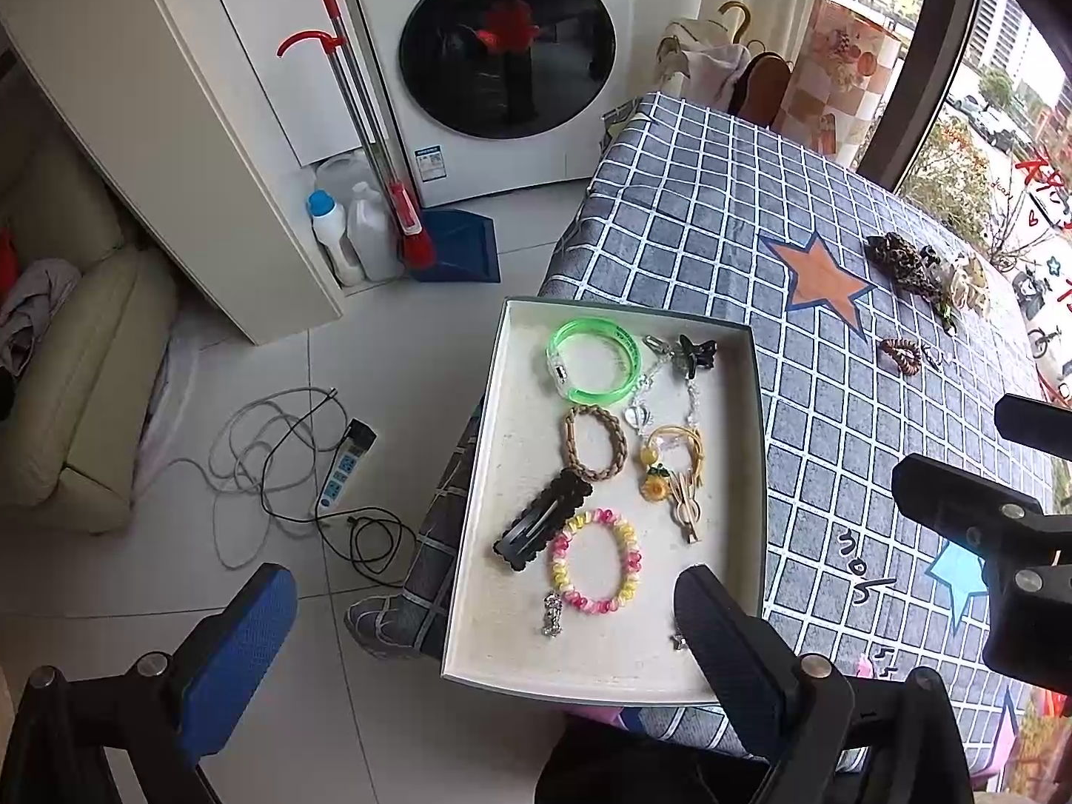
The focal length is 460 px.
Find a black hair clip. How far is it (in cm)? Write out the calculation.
Position in the image: (543, 520)
Edge pixels: (504, 561), (579, 476)
Size in pixels = √((579 − 504)² + (561 − 476)²) = 113 px
Actual size ≈ 8.1 cm
Distance = focal length × actual size / size in pixels = 460 × 8.1 / 113 = 33.0 cm
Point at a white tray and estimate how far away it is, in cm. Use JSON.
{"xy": [517, 443], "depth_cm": 34.9}
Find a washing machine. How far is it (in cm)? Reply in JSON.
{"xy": [510, 50], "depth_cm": 74.2}
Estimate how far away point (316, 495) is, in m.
0.96
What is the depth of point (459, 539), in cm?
32.7
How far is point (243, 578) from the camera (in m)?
0.91
